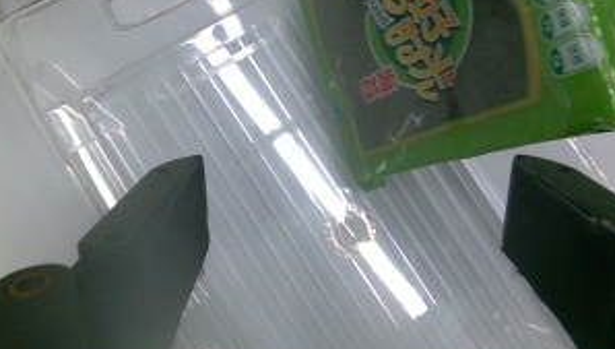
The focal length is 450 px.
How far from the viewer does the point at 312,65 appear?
0.760 ft

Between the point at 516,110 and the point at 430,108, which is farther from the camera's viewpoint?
the point at 430,108

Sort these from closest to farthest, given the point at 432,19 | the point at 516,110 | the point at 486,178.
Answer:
the point at 516,110, the point at 432,19, the point at 486,178

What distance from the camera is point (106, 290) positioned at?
6.8cm

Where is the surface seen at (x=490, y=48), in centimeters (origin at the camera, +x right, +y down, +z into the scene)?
(5.6, -3.9, 13.5)

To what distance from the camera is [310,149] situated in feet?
0.746

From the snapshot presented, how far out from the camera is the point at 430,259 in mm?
230

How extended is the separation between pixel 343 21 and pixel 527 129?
9.7cm

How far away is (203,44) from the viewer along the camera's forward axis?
8.89 inches

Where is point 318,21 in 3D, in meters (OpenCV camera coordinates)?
(0.006, -0.072, 0.208)

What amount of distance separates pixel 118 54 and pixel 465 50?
0.539 feet

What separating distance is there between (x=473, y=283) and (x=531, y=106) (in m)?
0.131

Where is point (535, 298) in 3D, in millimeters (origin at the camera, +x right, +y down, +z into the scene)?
(120, 65, 235)

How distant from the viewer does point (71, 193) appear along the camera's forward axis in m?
0.210

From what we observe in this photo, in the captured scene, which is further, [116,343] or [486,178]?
[486,178]

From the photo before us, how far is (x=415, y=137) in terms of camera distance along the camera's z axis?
175mm

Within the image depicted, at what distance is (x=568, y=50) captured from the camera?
112mm

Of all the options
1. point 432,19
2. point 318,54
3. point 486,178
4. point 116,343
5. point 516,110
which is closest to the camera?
point 116,343

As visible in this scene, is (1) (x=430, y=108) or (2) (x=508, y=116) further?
(1) (x=430, y=108)

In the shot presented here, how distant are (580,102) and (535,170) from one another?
0.038 meters

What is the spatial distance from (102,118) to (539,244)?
0.197m

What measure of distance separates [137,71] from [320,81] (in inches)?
3.60

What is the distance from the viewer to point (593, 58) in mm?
108
